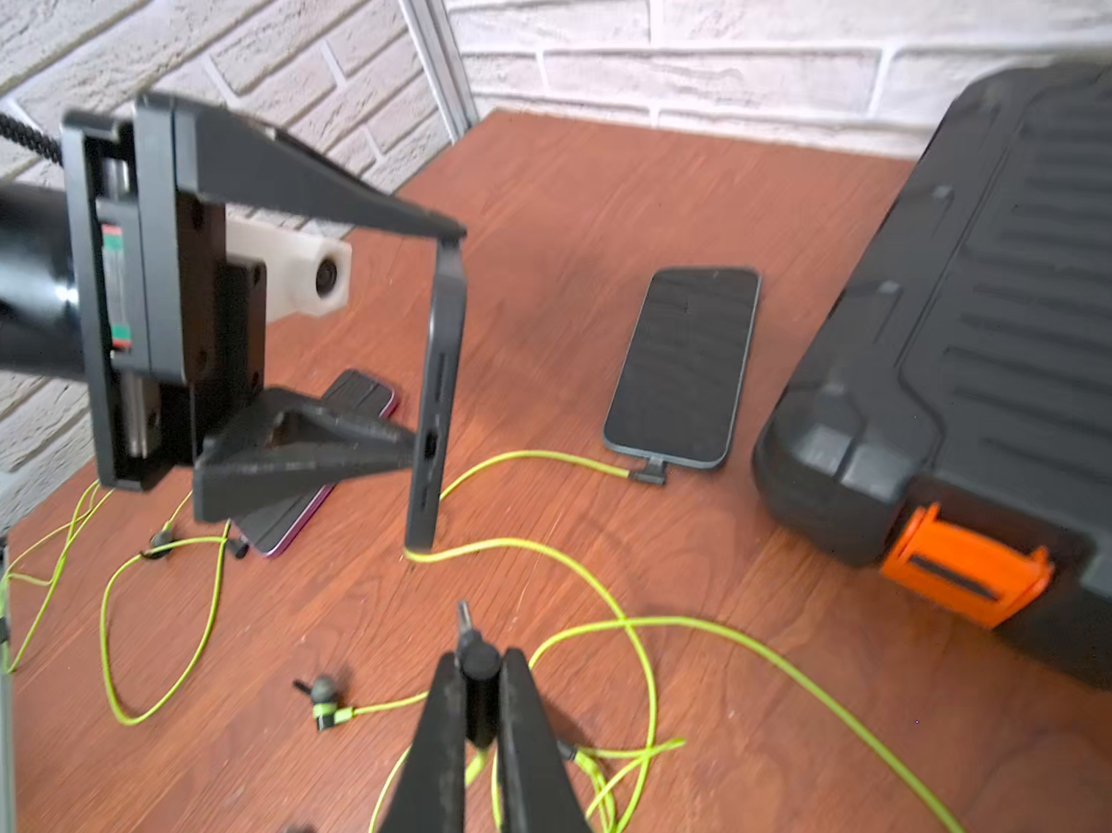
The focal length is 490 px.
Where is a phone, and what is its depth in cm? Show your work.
Position in the image: (672, 413)
Endpoints: (628, 350), (744, 373)
Span in the image = √((744 - 628)² + (373 - 350)²) = 118 px
Actual span ≈ 6.9 cm
Distance = focal length × actual span / span in the image = 490 × 6.9 / 118 = 28.7 cm
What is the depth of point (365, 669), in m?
0.271
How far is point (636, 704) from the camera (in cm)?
21.9
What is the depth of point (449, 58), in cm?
63.1
